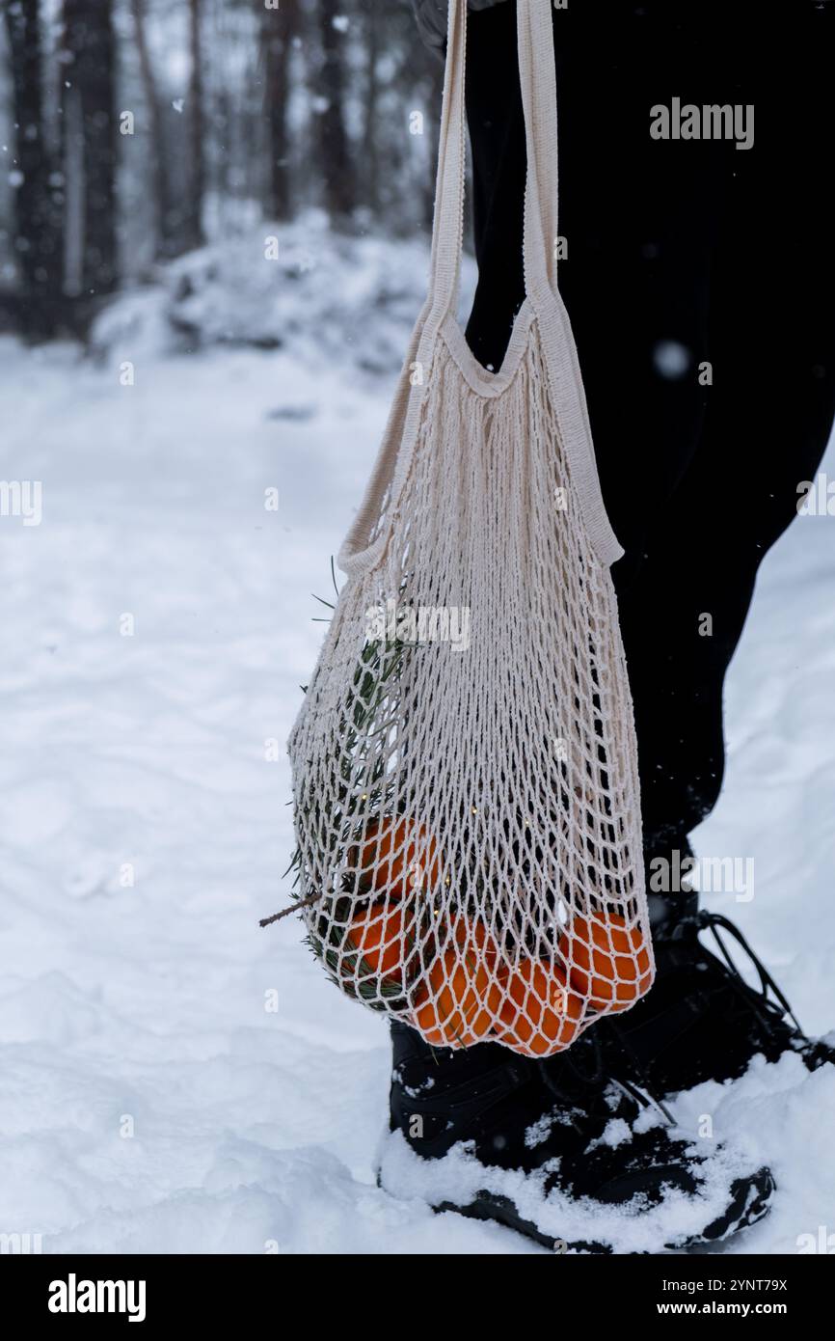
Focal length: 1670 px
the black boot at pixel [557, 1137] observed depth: 1.126 metres
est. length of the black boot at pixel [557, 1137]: 0.270 metres
